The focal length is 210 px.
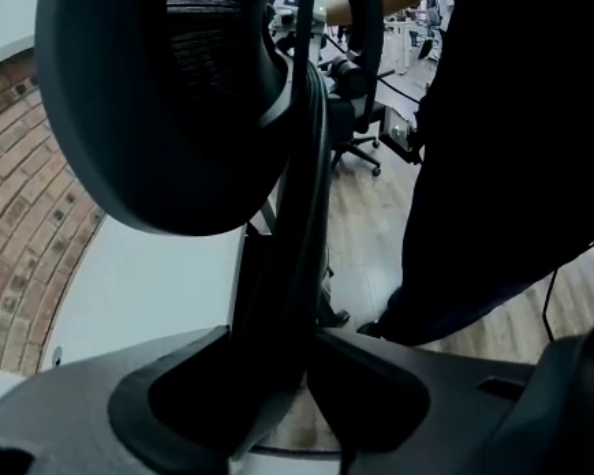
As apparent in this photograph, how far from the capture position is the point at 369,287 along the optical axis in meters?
1.084

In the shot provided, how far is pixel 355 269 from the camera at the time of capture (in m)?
1.156

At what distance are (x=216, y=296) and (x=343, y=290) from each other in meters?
0.864

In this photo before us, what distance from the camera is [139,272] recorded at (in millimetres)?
417

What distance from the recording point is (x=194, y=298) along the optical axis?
361mm

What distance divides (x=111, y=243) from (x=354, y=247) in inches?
46.43

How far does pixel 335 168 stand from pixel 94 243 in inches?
64.27

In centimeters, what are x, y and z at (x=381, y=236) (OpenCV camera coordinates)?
(51.6, -0.2, 123.4)

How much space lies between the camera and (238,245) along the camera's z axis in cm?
42.0

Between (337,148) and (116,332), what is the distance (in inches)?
66.87

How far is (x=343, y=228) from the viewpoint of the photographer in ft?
4.322

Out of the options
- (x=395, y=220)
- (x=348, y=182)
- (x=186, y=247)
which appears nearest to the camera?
(x=186, y=247)

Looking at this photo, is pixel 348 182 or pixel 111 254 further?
pixel 348 182

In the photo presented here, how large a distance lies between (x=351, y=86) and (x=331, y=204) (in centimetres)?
116.2

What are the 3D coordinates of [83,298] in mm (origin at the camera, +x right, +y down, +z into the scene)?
(-595, 186, 396)

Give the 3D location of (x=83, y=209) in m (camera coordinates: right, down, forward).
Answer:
(-0.768, -0.094, 0.515)

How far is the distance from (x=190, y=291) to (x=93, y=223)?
0.596 m

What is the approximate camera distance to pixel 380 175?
151.3 centimetres

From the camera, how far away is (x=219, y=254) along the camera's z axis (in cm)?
41.2

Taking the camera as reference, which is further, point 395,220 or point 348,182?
point 348,182

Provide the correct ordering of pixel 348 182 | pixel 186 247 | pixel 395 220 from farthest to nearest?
pixel 348 182, pixel 395 220, pixel 186 247

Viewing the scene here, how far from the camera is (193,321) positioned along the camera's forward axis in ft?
1.092
